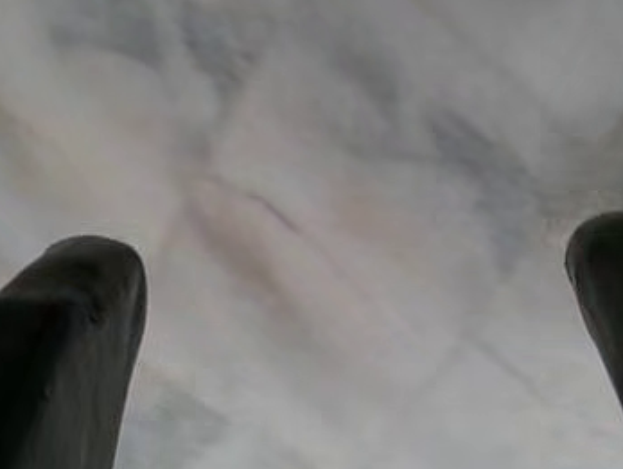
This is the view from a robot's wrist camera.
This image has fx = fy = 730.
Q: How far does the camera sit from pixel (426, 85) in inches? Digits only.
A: 22.9
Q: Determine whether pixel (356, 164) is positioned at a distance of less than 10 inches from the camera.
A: no
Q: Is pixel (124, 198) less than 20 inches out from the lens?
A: no
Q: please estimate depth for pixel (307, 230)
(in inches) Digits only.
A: 24.8
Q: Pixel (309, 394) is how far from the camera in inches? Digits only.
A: 26.6
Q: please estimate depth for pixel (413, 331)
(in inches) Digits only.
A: 24.7
